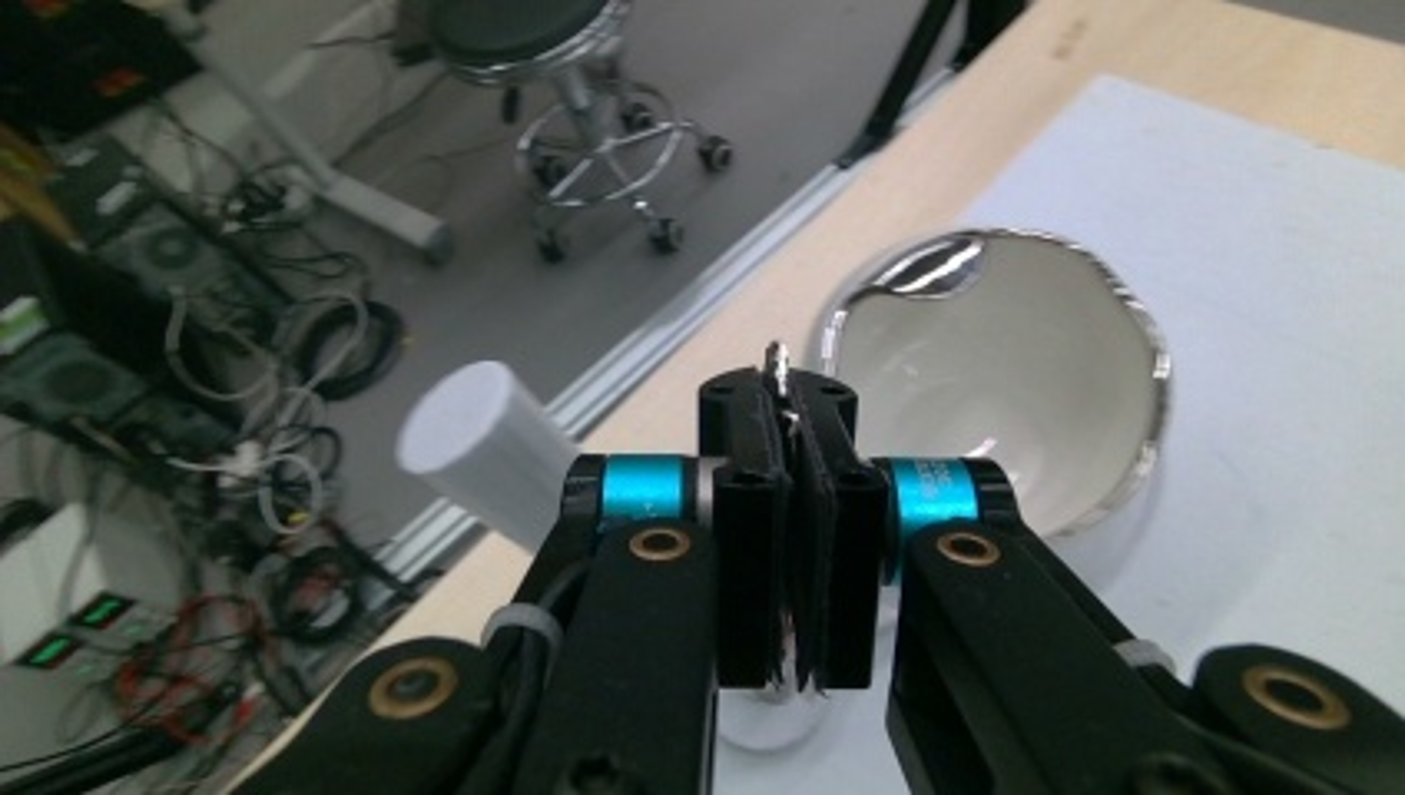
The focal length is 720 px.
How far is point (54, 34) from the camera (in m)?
1.877
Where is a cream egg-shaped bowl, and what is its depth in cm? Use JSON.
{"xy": [995, 382], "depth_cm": 32.4}
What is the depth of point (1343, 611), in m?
0.282
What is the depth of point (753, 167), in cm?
140.0
